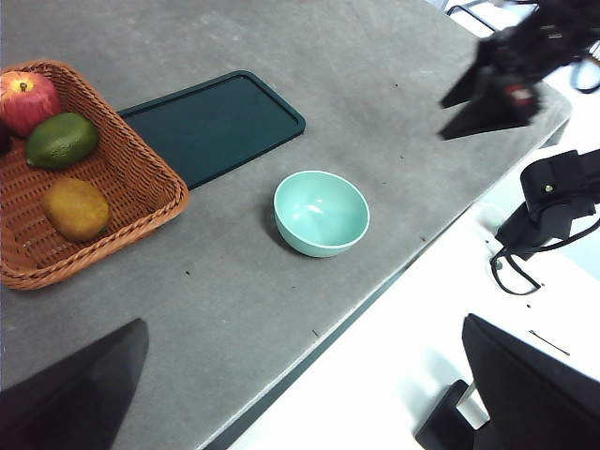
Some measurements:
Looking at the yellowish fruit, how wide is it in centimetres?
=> 6.8
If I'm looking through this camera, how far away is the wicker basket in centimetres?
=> 49.4
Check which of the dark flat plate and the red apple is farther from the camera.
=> dark flat plate
